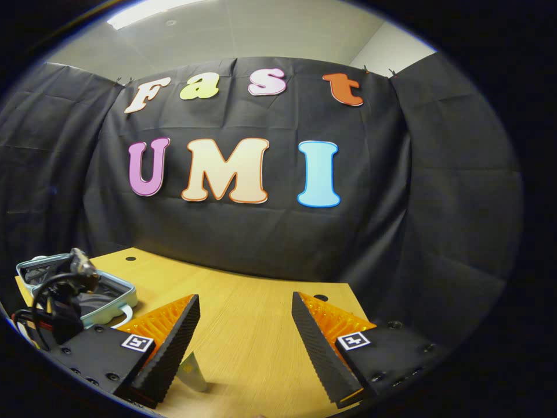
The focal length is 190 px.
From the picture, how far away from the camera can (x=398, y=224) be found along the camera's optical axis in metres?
0.771

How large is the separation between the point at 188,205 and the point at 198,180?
12.7cm

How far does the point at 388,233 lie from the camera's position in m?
0.773

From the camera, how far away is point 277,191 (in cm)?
72.3

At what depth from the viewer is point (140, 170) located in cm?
68.8

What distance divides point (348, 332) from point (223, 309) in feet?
1.665

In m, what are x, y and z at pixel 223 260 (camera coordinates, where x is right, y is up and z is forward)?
(-0.227, -0.245, 0.723)

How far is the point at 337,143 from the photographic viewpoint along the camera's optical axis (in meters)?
0.740

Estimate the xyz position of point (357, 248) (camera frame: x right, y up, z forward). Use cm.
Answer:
(35.4, -19.3, 75.6)

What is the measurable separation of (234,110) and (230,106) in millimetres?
34

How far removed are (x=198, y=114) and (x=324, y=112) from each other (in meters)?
0.594

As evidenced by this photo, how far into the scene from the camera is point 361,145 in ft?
2.442

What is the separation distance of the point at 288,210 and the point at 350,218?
26.7 cm

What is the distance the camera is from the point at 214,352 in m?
0.284

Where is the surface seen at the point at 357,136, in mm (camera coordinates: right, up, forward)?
(374, 371, 745)

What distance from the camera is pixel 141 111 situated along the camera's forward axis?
27.70 inches

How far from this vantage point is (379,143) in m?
0.748

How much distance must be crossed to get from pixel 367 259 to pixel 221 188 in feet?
2.414
